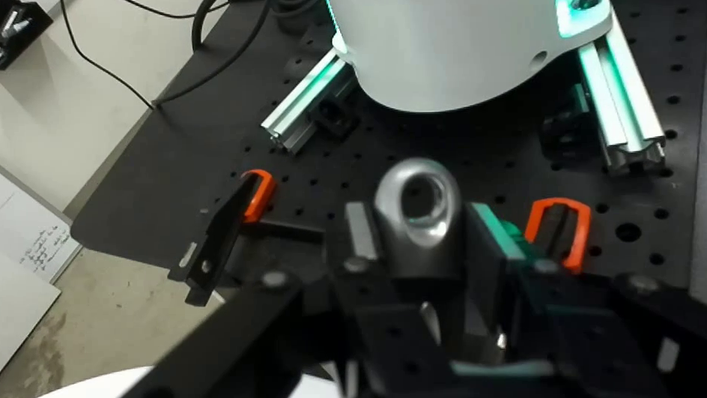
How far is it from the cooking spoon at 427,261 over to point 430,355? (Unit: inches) That's roughly 2.6 in.
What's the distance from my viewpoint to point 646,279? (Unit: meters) I'd estimate 0.129 m.
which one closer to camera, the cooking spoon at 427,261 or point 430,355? Point 430,355 is nearer the lens.
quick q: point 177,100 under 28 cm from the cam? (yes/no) no
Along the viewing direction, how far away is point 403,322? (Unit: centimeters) That's 10.1 cm.
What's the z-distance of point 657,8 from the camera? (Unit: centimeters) Estimated at 36.3 cm.
